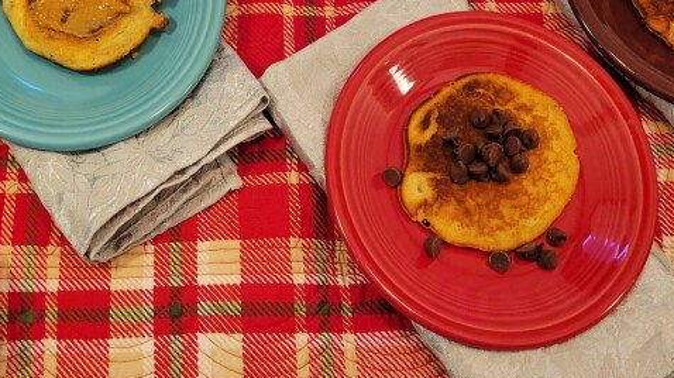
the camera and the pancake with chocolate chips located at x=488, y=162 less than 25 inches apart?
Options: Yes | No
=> Yes
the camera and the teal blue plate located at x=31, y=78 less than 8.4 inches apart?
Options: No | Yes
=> No
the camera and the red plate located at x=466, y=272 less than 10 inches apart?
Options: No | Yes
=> No
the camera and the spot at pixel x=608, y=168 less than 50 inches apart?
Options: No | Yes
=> Yes
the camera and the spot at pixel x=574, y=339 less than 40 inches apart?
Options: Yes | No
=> Yes
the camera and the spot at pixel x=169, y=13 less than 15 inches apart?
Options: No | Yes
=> No
